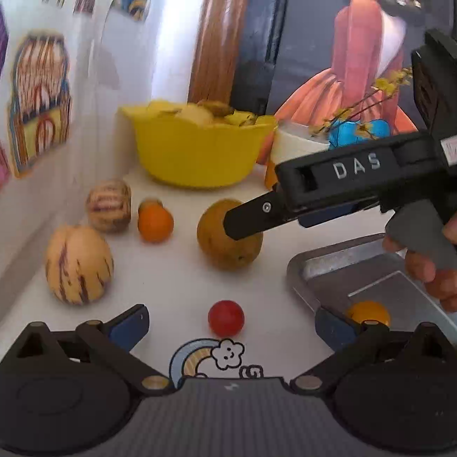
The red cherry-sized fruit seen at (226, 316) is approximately 23 mm in width.
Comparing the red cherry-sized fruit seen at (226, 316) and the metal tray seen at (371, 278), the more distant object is the metal tray.
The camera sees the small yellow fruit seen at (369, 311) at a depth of 161 mm.
